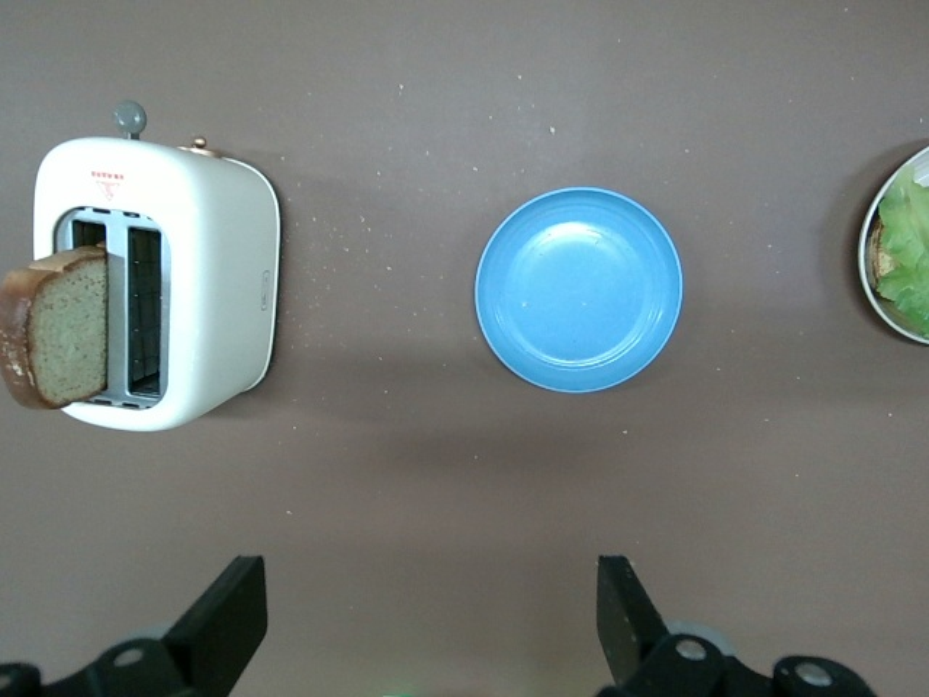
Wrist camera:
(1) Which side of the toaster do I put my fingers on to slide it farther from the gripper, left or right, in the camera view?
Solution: right
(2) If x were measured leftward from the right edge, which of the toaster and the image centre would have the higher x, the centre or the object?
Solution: the object
